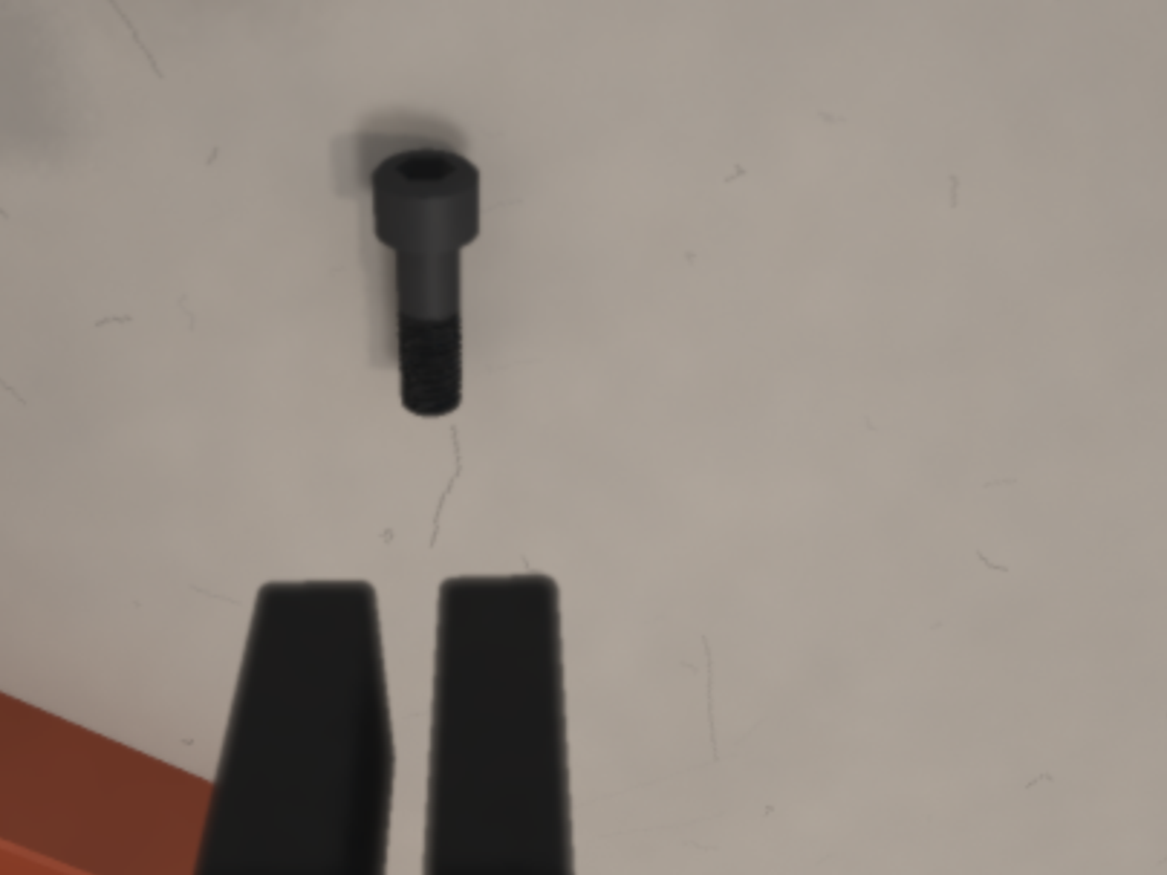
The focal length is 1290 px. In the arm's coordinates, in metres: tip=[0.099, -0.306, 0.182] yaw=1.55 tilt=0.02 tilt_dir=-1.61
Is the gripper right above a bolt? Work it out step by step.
Bolt: at (428, 267)
Going straight down, the gripper lands at: (460, 221)
Gap right in the image: about -0.005 m
Gap up in the image: about -0.008 m
Image right, in the arm's axes = (cos(yaw), sin(yaw)) = (cos(1.55), sin(1.55)) = (0.021, 1.000)
Image up, in the arm's axes = (-sin(yaw), cos(yaw)) = (-1.000, 0.021)
Move = gap right * image right + gap up * image up = -0.005 * (0.021, 1.000) + (-0.008) * (-1.000, 0.021) = (0.008, -0.005) m
New position = tip + move = (0.099, -0.306) + (0.008, -0.005) = (0.107, -0.311) m
Distance to move = sqrt(0.008^2 + (-0.005)^2) = 0.009 m
Lined up (within 0.02 m)? 0.009 < 0.02, so yes
